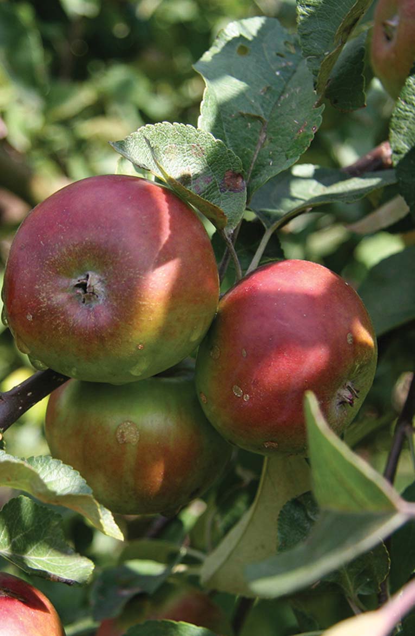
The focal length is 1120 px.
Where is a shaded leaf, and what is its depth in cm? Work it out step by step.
Pixel: (339, 516)
Endpoints: (295, 590), (359, 458)
Apparent size = sqrt((359 - 295)**2 + (590 - 458)**2) = 147 px
Actual size ~ 4.1 cm
Distance from the camera = focal length * actual size / apparent size = 1120 * 4.1 / 147 = 31.2 cm
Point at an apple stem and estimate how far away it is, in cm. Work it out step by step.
Pixel: (232, 252)
Endpoints: (223, 230), (240, 279)
Apparent size = sqrt((240 - 223)**2 + (279 - 230)**2) = 52 px
Actual size ~ 2.1 cm
Distance from the camera = focal length * actual size / apparent size = 1120 * 2.1 / 52 = 45.2 cm
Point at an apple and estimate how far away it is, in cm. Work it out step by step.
Pixel: (285, 356)
Endpoints: (226, 438), (340, 279)
Apparent size = sqrt((340 - 226)**2 + (438 - 279)**2) = 196 px
Actual size ~ 7.0 cm
Distance from the camera = focal length * actual size / apparent size = 1120 * 7.0 / 196 = 40.0 cm
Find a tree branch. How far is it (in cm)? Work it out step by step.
Pixel: (371, 161)
Endpoints: (347, 173), (391, 151)
Apparent size = sqrt((391 - 347)**2 + (173 - 151)**2) = 49 px
Actual size ~ 2.4 cm
Distance from the camera = focal length * actual size / apparent size = 1120 * 2.4 / 49 = 54.9 cm
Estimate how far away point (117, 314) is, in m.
0.39
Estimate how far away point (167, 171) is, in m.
0.41
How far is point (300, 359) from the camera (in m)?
0.39
